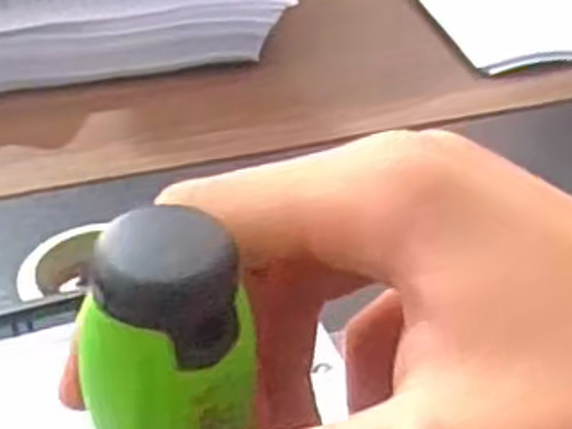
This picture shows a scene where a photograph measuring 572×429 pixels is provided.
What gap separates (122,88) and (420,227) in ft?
1.587

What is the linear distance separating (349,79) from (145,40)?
12.9cm

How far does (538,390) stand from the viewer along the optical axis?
0.511ft

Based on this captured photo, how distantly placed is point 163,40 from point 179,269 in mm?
488

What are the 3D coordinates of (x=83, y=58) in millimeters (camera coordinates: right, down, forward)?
(-124, -96, 632)

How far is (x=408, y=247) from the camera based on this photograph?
17.0 cm

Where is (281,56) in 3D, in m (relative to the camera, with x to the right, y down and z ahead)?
(-0.003, -0.103, 0.652)

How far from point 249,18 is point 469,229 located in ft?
1.623

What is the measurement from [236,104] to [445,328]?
0.460m

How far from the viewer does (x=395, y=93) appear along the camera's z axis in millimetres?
617

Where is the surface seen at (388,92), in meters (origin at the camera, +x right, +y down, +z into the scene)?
(0.064, -0.076, 0.619)

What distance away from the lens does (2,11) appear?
2.083 ft

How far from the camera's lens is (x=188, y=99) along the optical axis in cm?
61.7

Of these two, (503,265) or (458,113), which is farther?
(458,113)

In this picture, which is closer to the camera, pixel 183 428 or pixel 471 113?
pixel 183 428

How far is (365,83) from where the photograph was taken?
0.627 m

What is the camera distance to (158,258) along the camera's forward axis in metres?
0.168

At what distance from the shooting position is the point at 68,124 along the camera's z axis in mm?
594

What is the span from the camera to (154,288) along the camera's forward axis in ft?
0.546

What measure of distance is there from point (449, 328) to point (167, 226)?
0.051 metres

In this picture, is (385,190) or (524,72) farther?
(524,72)
